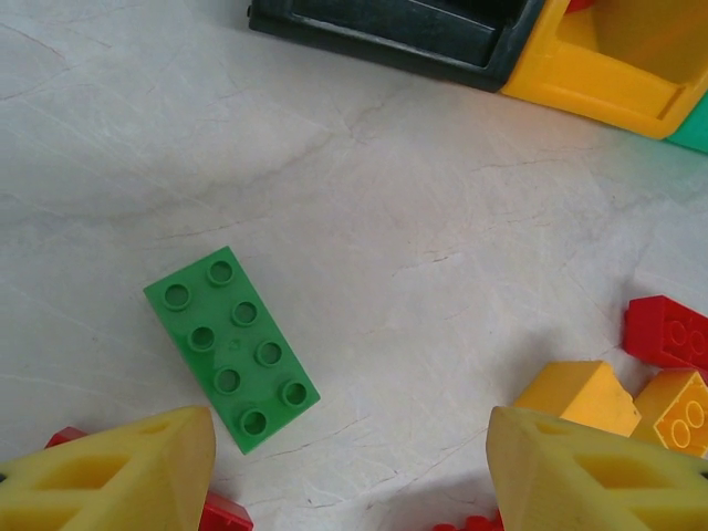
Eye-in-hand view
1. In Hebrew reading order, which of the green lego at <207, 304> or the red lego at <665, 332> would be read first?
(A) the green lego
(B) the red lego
(B) the red lego
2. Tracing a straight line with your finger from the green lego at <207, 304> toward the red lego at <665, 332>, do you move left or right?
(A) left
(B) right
(B) right
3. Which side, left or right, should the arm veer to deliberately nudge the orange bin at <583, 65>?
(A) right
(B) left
(A) right
